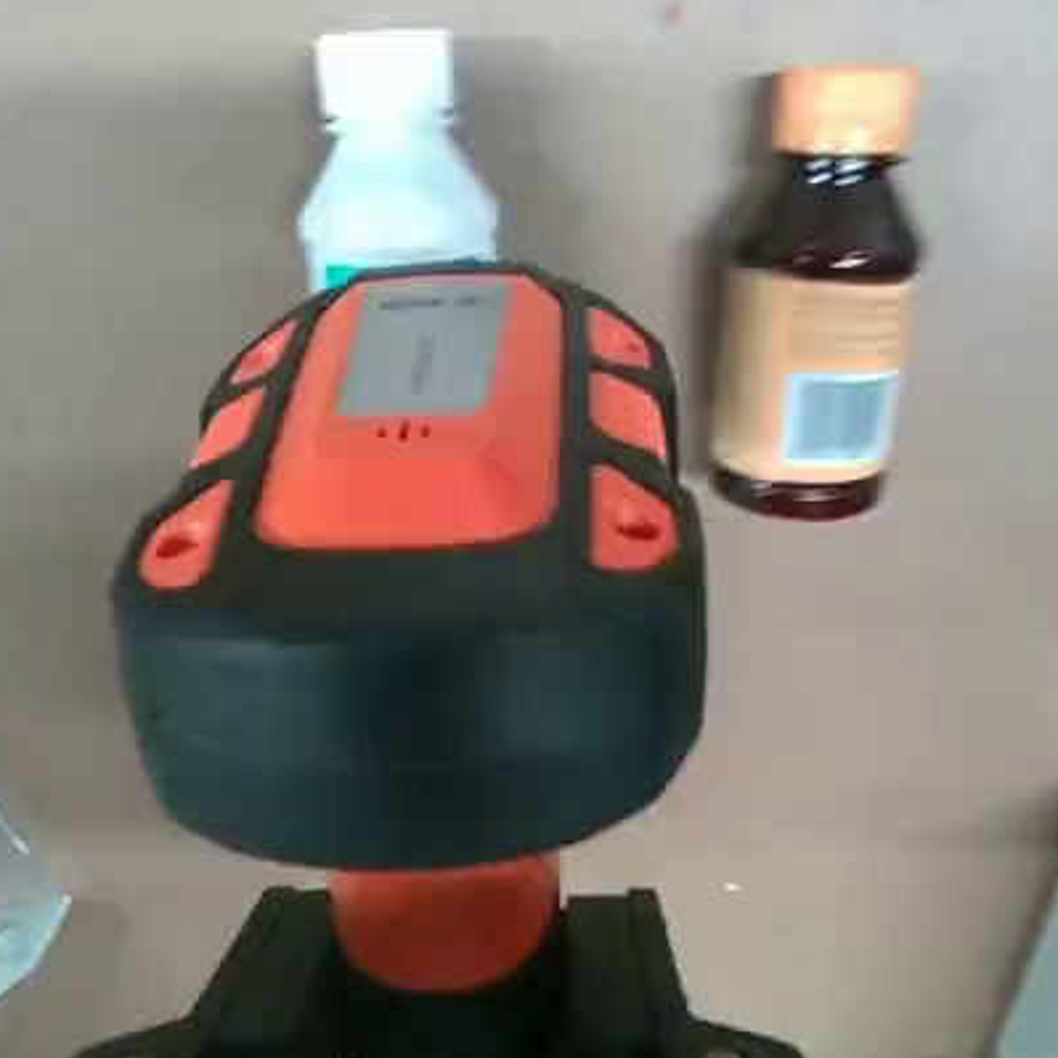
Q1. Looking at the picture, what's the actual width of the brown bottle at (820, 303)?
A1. Around 4.4 centimeters across.

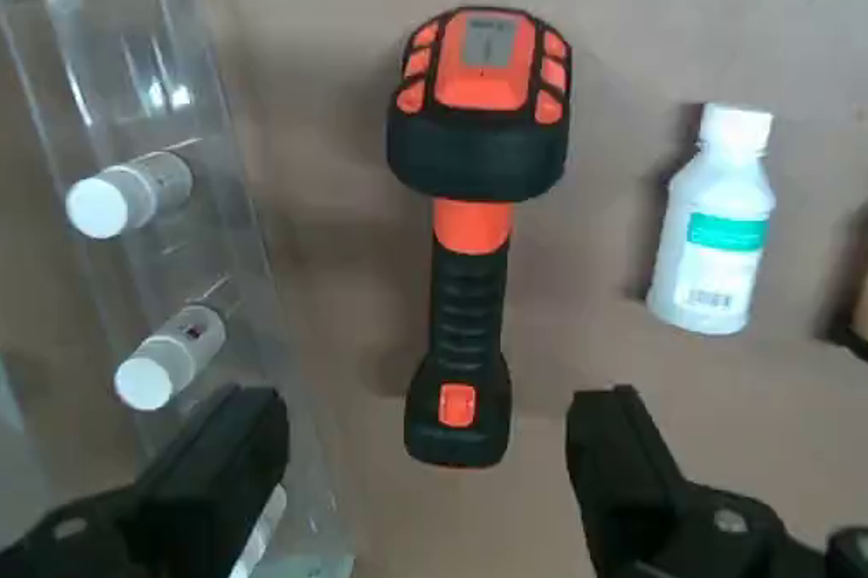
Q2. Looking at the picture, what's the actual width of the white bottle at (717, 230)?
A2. Around 4.1 centimeters across.

